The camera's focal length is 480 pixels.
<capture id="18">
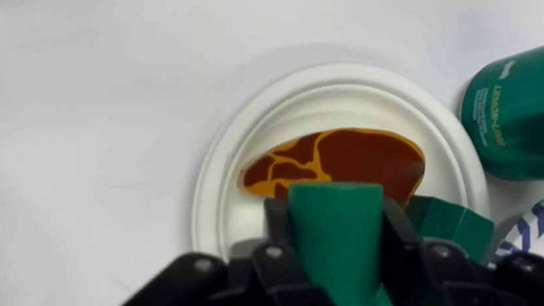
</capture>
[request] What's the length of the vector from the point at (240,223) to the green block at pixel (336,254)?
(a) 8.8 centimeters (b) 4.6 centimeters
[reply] (a)
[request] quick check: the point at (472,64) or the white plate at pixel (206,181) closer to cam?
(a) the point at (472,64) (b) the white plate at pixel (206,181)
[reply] (b)
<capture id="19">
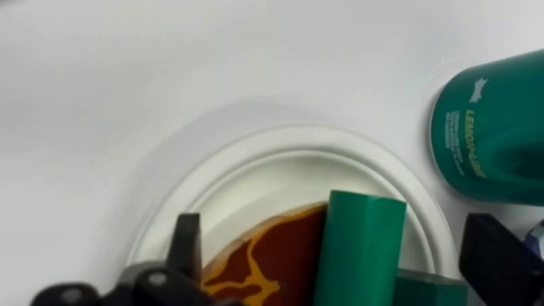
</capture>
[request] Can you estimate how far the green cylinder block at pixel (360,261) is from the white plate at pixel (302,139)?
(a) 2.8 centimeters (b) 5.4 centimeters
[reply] (b)
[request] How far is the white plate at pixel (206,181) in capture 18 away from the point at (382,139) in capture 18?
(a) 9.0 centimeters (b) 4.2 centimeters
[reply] (a)
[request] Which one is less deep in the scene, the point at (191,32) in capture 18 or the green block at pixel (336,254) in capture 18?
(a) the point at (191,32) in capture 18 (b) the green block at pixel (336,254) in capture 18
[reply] (b)
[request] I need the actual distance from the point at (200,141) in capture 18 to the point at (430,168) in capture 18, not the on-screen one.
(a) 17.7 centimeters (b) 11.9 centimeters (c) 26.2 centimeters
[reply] (b)
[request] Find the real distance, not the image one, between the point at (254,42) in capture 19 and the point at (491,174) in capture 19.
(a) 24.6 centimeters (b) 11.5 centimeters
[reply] (b)
